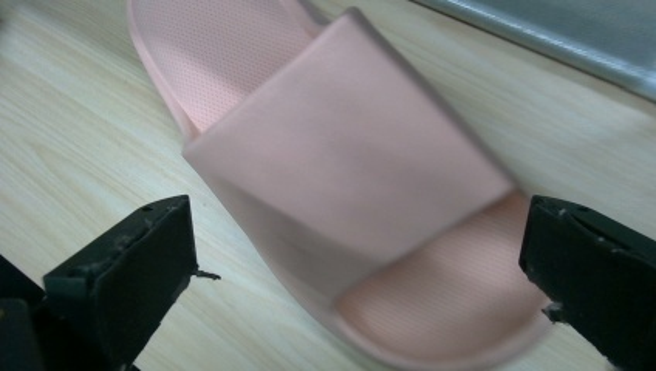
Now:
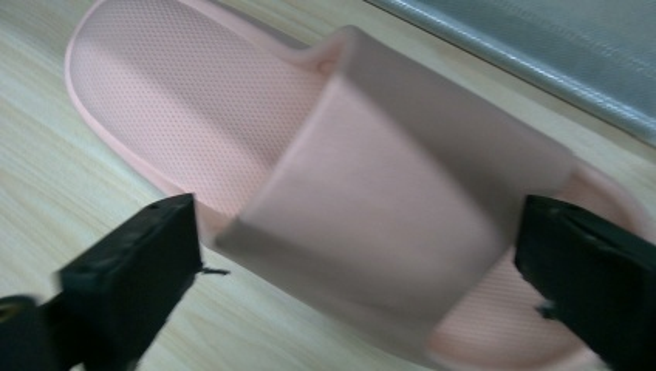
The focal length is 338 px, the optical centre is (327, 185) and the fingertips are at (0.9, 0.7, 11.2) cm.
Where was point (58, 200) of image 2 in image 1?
[90, 170]
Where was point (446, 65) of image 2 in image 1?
[444, 35]
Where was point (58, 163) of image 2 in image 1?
[93, 138]
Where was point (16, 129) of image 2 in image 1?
[58, 110]
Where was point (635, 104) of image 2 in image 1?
[621, 55]
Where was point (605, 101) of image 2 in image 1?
[591, 54]
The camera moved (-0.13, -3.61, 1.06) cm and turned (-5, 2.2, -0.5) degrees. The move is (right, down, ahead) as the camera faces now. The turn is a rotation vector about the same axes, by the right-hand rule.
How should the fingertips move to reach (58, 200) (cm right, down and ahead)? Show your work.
Same point in image 1: (90, 170)
Lens distortion: small
With the camera's turn undone = (90, 170) rotated by (5, -2.2, 0.5) degrees = (68, 137)
Shift in y = 137 − 200 = -63 px
Pixels from centre = 137 − 185 = -48 px
Depth = (focal length × move down − pixels from centre × move ahead) ÷ shift = (338 × (-3.61) − (-48) × 1.06) ÷ (-63) = (-1220.18 − (-50.88)) ÷ (-63) = -1169.3 ÷ (-63) = 18.6 cm
Right of the camera ≈ -15.0 cm
Down from the camera ≈ 0.8 cm
From the fingertips = (right, down, depth) − fingertips = (-15.0, 0.8, 18.6) − (0.9, 0.7, 11.2) = (-15.9, 0.1, 7.4) cm
Between the fingers? no
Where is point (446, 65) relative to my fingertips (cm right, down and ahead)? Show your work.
Same point in image 1: (444, 35)
Lens distortion: small
With the camera's turn undone = (444, 35) rotated by (5, -2.2, 0.5) degrees = (436, 1)
Shift in y = 1 − 65 = -64 px
Pixels from centre = 1 − 185 = -184 px
Depth = (focal length × move down − pixels from centre × move ahead) ÷ shift = (338 × (-3.61) − (-184) × 1.06) ÷ (-64) = (-1220.18 − (-195.04)) ÷ (-64) = -1025.14 ÷ (-64) = 16.0 cm
Right of the camera = (x − centre x) × depth ÷ focal length = (446 − 327) × 16.0 ÷ 338 = 5.6 cm
Down from the camera = (y − centre y) × depth ÷ focal length = (65 − 185) × 16.0 ÷ 338 = -5.7 cm
From the fingertips = (right, down, depth) − fingertips = (5.6, -5.7, 16.0) − (0.9, 0.7, 11.2) = (4.7, -6.4, 4.8) cm
Between the fingers? no
